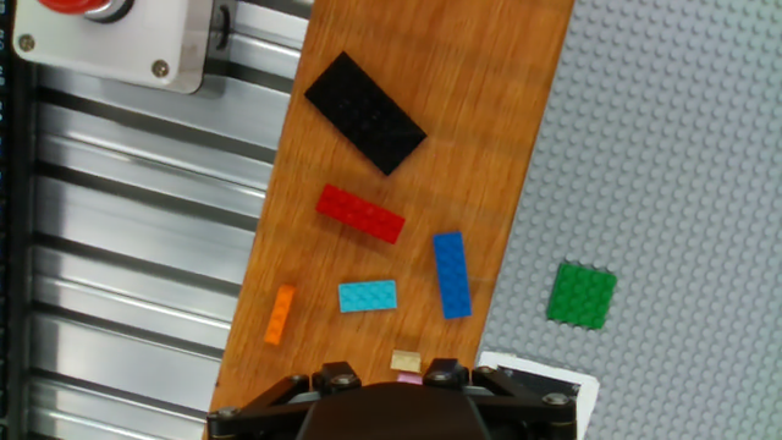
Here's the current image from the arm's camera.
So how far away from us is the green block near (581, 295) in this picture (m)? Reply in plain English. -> That's 0.312 m.
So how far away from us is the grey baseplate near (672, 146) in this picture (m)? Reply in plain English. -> That's 0.304 m.
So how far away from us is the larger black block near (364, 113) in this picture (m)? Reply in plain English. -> That's 0.299 m.
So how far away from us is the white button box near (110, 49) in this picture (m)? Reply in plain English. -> That's 0.233 m.
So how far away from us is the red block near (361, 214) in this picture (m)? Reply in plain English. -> That's 0.301 m.
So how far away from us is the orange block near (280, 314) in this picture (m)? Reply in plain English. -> That's 0.309 m.
